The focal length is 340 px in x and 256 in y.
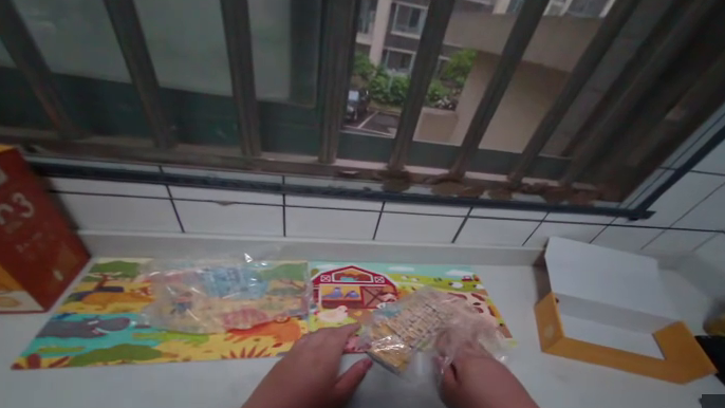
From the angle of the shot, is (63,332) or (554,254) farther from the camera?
(554,254)

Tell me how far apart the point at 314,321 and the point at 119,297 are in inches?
10.29

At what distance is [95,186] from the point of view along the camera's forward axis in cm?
47.0

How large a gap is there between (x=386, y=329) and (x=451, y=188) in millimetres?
300

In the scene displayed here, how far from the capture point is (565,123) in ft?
2.365

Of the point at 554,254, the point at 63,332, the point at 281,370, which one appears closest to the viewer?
the point at 281,370

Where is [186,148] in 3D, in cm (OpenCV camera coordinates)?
(-22.7, -8.9, 49.7)

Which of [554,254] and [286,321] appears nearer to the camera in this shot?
[286,321]

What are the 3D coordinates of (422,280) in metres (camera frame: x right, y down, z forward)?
(0.107, 0.177, 0.568)

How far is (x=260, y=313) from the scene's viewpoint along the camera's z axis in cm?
44.1

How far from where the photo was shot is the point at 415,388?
1.184 feet

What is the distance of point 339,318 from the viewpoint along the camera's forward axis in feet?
1.520

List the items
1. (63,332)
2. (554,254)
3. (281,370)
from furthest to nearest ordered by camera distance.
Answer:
(554,254) → (63,332) → (281,370)

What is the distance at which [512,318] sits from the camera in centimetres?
50.4

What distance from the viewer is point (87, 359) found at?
0.358 metres

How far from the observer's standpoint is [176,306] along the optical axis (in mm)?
445

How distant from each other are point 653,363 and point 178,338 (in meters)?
0.669

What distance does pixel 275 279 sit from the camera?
0.523 metres

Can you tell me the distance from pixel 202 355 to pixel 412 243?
0.391 meters

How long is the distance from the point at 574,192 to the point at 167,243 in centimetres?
65.5

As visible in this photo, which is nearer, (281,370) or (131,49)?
(281,370)

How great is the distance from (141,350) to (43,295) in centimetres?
15.4

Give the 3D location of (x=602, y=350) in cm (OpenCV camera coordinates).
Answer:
(35.0, 27.8, 41.9)
